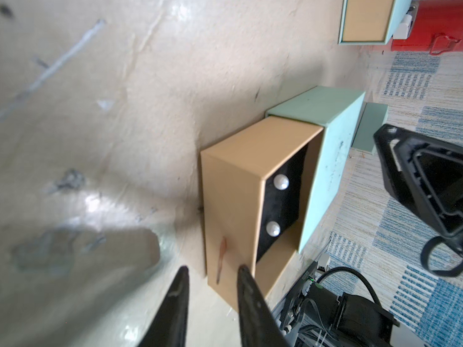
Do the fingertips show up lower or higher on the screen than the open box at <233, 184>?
Lower

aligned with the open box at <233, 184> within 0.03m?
No

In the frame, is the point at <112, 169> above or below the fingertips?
Above

